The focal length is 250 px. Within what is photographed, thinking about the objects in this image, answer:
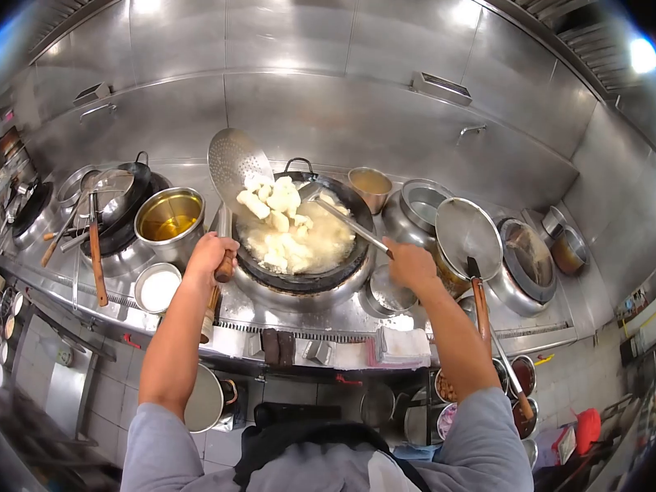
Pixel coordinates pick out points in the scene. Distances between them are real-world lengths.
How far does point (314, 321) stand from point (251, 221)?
0.371 m

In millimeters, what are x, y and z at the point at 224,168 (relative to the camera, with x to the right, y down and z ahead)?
(-296, -225, 664)

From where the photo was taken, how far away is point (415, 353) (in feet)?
2.009

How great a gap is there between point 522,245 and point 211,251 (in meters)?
1.498

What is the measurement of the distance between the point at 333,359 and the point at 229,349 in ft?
0.948

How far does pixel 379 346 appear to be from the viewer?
24.73 inches

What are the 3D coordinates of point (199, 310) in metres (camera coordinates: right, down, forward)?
(-0.207, 0.104, 0.362)

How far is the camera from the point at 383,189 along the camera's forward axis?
103.8cm

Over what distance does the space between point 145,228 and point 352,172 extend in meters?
0.828

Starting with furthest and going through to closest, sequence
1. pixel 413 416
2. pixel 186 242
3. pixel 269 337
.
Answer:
1. pixel 413 416
2. pixel 186 242
3. pixel 269 337

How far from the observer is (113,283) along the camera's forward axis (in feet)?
2.386

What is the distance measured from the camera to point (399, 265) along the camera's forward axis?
469 mm

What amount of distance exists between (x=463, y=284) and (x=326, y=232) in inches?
19.02

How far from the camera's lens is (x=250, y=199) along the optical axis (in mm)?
683

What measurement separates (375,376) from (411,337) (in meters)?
0.481

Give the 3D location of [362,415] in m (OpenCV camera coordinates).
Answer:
(0.150, 0.699, 0.871)

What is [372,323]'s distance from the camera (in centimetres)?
79.7

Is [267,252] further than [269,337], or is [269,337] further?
[267,252]

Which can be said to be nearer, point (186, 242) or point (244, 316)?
point (186, 242)

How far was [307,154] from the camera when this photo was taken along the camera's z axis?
4.242ft

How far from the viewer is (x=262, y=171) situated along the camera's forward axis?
770mm

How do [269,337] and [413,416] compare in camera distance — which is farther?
[413,416]

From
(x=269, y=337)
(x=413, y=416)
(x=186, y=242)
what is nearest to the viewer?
(x=269, y=337)
